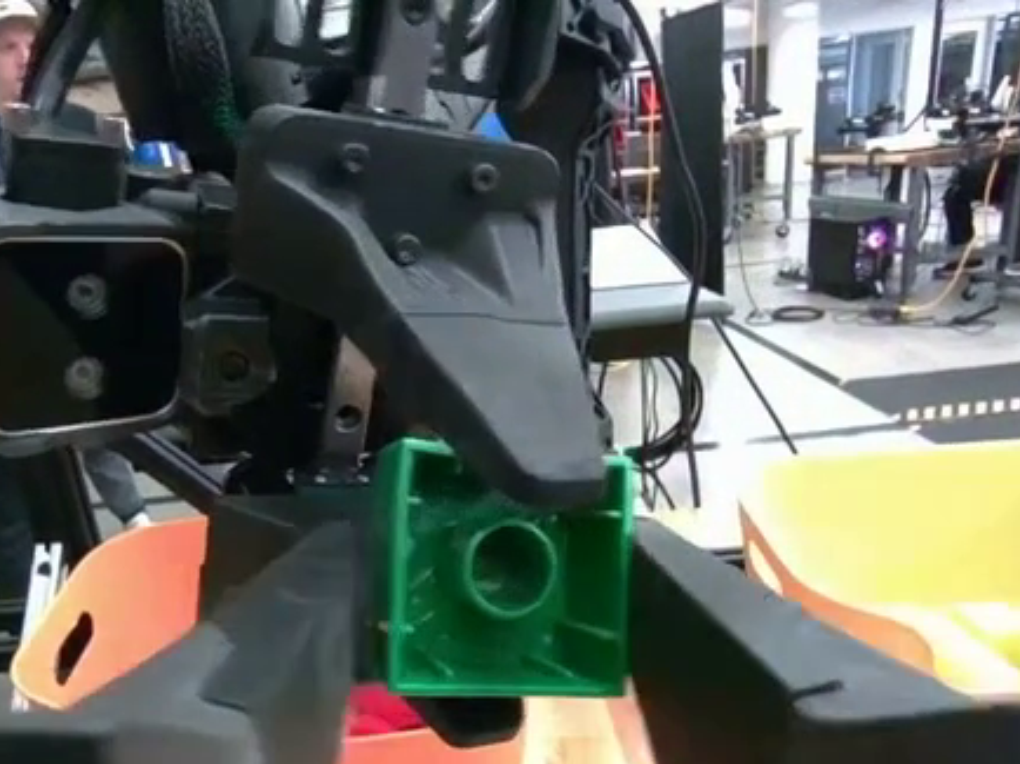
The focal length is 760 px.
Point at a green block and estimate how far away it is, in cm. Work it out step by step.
Pixel: (499, 574)
Opposite edges: (377, 567), (628, 567)
Span in pixels = 628 − 377 = 251 px
True span ≈ 3.2 cm
Depth = focal length × true span / span in pixels = 760 × 3.2 / 251 = 9.7 cm
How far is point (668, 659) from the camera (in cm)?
8.1
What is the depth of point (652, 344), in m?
0.967
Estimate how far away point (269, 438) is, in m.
0.176
